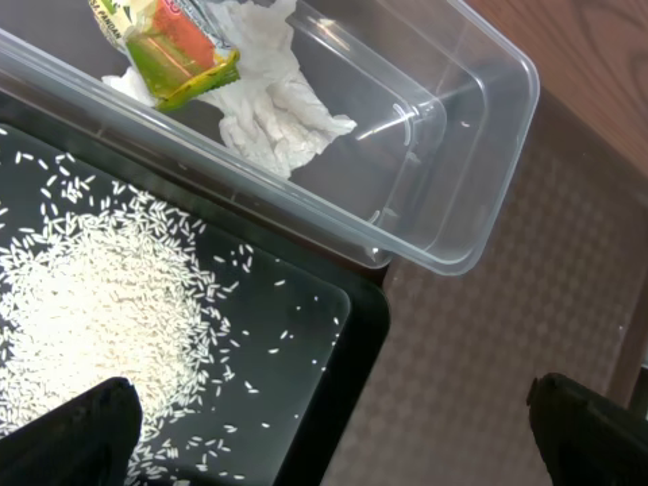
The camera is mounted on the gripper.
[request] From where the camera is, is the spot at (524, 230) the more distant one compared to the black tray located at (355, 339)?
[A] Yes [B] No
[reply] A
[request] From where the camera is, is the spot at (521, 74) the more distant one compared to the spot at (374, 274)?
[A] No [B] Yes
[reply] A
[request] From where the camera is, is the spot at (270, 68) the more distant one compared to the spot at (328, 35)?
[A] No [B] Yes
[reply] A
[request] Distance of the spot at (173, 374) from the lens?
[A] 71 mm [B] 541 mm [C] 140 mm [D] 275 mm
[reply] D
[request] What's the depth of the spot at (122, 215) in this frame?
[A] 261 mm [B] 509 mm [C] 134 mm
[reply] A
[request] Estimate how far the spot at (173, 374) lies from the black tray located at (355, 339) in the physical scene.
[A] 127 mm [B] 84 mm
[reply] A
